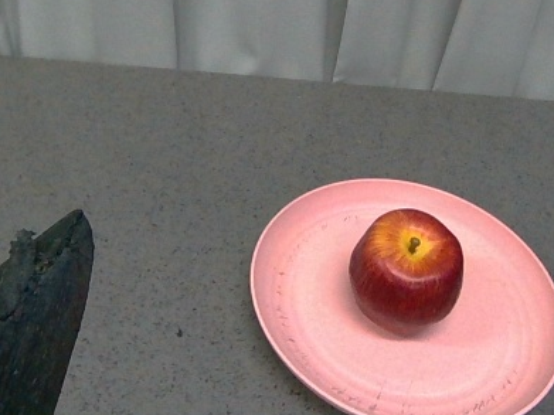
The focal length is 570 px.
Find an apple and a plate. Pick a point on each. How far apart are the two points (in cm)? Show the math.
Apple: pixel (407, 258), depth: about 37.8 cm
Plate: pixel (461, 378), depth: about 38.2 cm
Gap across the image: about 9.1 cm
Depth gap = 38.2 - 37.8 = 0.4 cm
Straight-line distance = sqrt(gap across the image^2 + depth gap^2) = sqrt(9.1^2 + 0.4^2) = 9.1 cm
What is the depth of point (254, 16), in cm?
69.1
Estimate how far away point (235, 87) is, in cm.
70.2
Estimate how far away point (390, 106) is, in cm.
68.0
